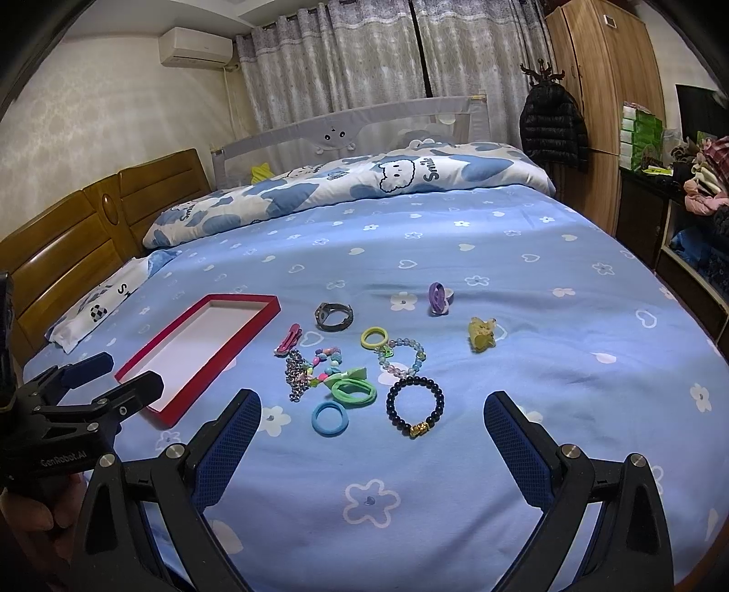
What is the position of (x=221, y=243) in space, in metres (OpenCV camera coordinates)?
(-0.592, -0.273, 0.983)

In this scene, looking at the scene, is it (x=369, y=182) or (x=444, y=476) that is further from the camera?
(x=369, y=182)

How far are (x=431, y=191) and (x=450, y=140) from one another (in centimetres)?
70.8

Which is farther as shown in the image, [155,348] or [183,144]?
[183,144]

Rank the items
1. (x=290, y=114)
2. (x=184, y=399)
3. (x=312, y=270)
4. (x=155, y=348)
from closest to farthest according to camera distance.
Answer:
(x=184, y=399) → (x=155, y=348) → (x=312, y=270) → (x=290, y=114)

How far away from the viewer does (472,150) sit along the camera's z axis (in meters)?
1.13

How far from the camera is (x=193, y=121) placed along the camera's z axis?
1.50 meters

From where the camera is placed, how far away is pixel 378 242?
66.1 centimetres

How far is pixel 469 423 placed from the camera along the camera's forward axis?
0.747 feet

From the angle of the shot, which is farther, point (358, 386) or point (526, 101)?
point (526, 101)

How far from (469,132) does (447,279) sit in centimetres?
144.2

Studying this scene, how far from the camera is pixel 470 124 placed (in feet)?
4.34

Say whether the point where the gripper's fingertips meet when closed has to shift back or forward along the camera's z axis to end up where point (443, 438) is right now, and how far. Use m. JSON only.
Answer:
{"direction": "forward", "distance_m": 0.092}

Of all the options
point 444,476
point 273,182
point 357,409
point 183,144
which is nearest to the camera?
point 444,476

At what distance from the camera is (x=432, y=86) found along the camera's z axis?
167.2cm

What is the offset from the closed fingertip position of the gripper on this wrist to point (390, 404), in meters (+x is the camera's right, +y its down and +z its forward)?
(0.019, 0.054, 0.136)

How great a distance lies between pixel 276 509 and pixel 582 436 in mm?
271

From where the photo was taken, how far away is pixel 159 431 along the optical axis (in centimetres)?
26.0

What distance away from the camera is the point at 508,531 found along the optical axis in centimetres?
13.4

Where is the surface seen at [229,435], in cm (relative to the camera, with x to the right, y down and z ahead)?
(-4.8, 4.2, 8.0)

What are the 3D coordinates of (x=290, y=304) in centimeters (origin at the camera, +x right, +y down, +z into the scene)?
(-14.1, -1.2, 48.8)

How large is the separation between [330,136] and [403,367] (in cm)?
168.1

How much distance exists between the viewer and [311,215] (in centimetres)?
101.2

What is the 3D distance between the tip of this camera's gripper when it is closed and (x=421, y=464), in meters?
0.12

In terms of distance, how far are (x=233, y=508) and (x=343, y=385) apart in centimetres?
17.1

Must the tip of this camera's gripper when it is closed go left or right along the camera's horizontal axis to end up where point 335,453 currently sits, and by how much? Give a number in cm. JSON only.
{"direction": "left", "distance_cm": 3.3}

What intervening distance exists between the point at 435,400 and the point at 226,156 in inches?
85.07
